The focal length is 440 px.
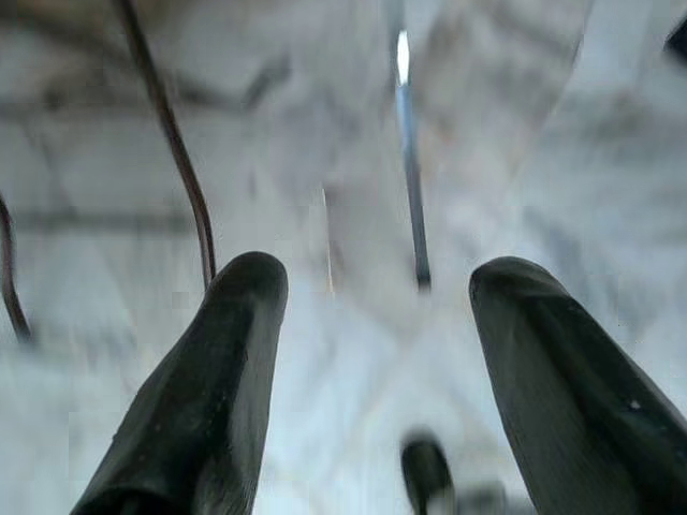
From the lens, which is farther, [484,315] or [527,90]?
[527,90]

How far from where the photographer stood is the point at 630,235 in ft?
2.61

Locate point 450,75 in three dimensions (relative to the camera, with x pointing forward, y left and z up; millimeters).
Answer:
(931, -226, 383)

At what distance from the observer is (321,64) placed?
0.97 meters

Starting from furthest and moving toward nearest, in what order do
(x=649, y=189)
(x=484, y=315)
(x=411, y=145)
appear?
1. (x=649, y=189)
2. (x=411, y=145)
3. (x=484, y=315)

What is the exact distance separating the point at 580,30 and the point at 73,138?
3.700 ft

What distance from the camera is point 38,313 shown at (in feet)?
2.79

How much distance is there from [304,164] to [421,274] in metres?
0.33

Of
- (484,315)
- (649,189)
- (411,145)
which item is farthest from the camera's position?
(649,189)

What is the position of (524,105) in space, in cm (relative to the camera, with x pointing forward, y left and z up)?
(89.2, -36.8, 30.6)

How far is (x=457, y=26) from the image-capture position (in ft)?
3.20

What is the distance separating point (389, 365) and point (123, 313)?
1.654 feet

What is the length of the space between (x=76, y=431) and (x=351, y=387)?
0.51 metres

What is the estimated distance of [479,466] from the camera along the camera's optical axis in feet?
2.19

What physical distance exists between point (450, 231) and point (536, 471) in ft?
2.44

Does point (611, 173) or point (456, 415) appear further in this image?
point (611, 173)

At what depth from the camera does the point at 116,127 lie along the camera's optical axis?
0.96 meters

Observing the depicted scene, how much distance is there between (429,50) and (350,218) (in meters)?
0.44

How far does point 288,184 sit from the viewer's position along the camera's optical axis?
0.88 m

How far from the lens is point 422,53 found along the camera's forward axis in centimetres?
95.8

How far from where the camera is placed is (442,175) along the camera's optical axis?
84.5cm

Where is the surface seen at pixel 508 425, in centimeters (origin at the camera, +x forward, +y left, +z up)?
(8.7, -3.3, -3.4)

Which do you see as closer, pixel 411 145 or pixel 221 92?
pixel 411 145
